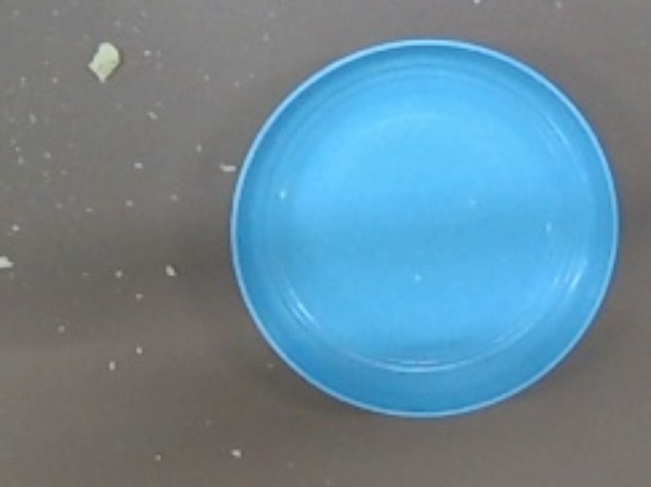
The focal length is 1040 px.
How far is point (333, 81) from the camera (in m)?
0.53
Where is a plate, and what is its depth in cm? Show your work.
Location: (427, 218)
Endpoints: (234, 228), (617, 228)
Apparent size = 617 - 234 = 383 px
Physical size ≈ 19.8 cm
Distance from the camera = focal length * physical size / apparent size = 1040 * 19.8 / 383 = 53.8 cm
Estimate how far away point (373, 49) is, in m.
0.52
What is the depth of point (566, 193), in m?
0.54
